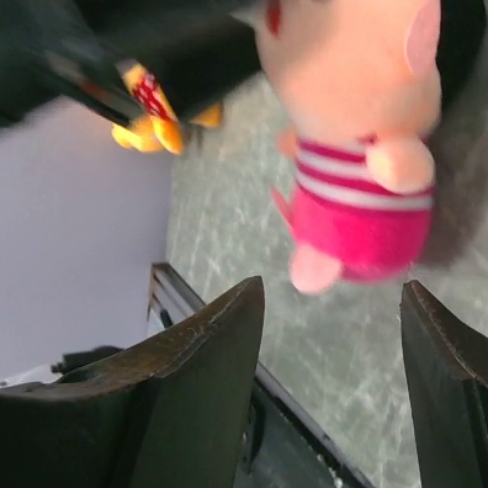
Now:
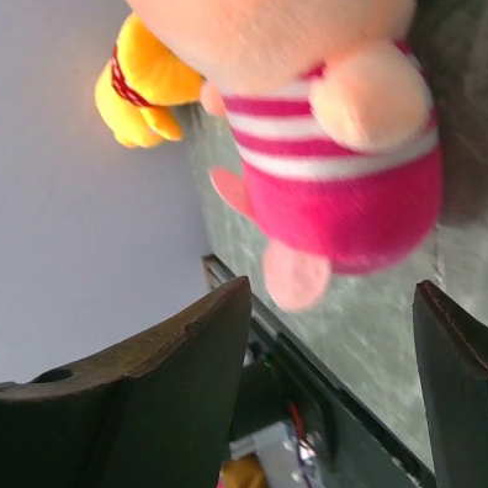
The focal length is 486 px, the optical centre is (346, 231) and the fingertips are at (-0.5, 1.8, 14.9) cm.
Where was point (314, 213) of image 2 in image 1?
[344, 228]
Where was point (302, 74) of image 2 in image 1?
[361, 139]
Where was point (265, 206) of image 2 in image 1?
[307, 216]
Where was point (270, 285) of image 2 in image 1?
[294, 274]
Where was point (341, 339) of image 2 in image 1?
[295, 349]
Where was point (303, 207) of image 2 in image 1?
[338, 222]
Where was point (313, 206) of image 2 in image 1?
[345, 222]
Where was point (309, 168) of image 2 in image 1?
[350, 197]
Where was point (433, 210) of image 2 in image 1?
[417, 249]
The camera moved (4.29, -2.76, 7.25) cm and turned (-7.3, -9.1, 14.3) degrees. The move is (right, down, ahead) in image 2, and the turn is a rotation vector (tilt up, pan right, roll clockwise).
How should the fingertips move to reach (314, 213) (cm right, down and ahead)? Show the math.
In image 1: (344, 228)
Lens distortion: small
Without the rotation = (344, 228) rotated by (7.3, 9.1, -14.3) degrees = (413, 157)
Disparity in x = 413 − 314 = 99 px
Pixels from centre = 413 − 346 = 67 px
Depth = (focal length × move right − pixels from centre × move ahead) ÷ disparity = (486 × 4.29 − 67 × 7.25) ÷ 99 = (2084.94 − 485.75) ÷ 99 = 1599.19 ÷ 99 = 16.2 cm
Right of the camera = (x − centre x) × depth ÷ focal length = (314 − 346) × 16.2 ÷ 486 = -1.1 cm
Down from the camera = (y − centre y) × depth ÷ focal length = (213 − 231) × 16.2 ÷ 486 = -0.6 cm
From the fingertips = (right, down, depth) − fingertips = (-1.1, -0.6, 16.2) − (-0.5, 1.8, 14.9) = (-0.6, -2.4, 1.3) cm
Between the fingers? no
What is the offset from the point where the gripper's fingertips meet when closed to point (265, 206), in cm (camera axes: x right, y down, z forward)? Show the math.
In image 1: (307, 216)
Lens distortion: small
Without the rotation = (307, 216) rotated by (7.3, 9.1, -14.3) degrees = (373, 155)
Disparity in x = 373 − 265 = 108 px
Pixels from centre = 373 − 346 = 27 px
Depth = (focal length × move right − pixels from centre × move ahead) ÷ disparity = (486 × 4.29 − 27 × 7.25) ÷ 108 = (2084.94 − 195.75) ÷ 108 = 1889.19 ÷ 108 = 17.5 cm
Right of the camera = (x − centre x) × depth ÷ focal length = (265 − 346) × 17.5 ÷ 486 = -2.9 cm
Down from the camera = (y − centre y) × depth ÷ focal length = (206 − 231) × 17.5 ÷ 486 = -0.9 cm
From the fingertips = (right, down, depth) − fingertips = (-2.9, -0.9, 17.5) − (-0.5, 1.8, 14.9) = (-2.4, -2.7, 2.6) cm
Between the fingers? no
